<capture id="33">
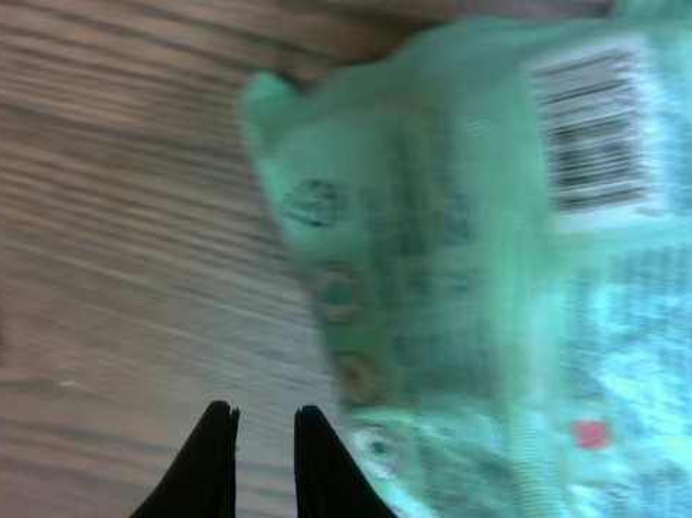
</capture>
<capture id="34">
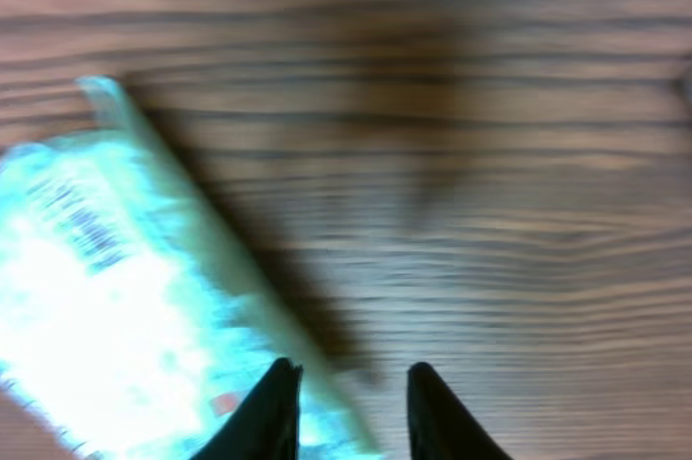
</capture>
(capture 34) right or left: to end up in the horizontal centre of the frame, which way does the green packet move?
right

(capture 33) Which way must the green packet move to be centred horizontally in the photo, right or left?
left

